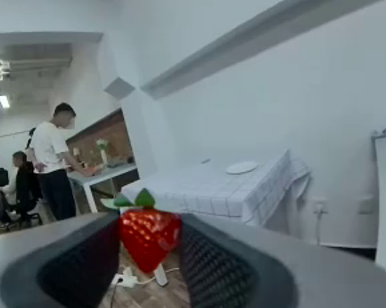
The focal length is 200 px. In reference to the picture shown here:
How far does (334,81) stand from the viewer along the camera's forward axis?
2.902ft

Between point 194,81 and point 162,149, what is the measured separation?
69.4cm

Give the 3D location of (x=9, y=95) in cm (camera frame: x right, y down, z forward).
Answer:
(-498.4, -142.1, 395.5)

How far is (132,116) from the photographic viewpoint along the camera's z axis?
1864mm

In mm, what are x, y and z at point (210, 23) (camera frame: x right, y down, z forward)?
(131, -764, 1047)

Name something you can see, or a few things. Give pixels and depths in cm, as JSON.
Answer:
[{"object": "red strawberry", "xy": [151, 238], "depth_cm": 10.9}, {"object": "checkered cloth", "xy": [219, 187], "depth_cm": 84.2}, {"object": "small white plate", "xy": [243, 167], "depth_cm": 99.8}]

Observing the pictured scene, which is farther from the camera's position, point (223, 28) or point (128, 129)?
point (128, 129)

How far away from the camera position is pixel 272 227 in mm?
1223

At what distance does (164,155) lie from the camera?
1845 mm

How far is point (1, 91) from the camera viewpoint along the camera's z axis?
3.215m

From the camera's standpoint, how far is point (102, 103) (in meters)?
2.512

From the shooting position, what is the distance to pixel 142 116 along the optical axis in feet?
5.743

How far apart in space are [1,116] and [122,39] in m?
5.815

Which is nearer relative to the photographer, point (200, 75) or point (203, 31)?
point (203, 31)

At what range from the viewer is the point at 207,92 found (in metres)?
1.412

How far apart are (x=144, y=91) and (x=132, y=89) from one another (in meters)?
0.117

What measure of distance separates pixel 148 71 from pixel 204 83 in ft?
1.672

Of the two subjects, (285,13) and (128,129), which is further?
(128,129)
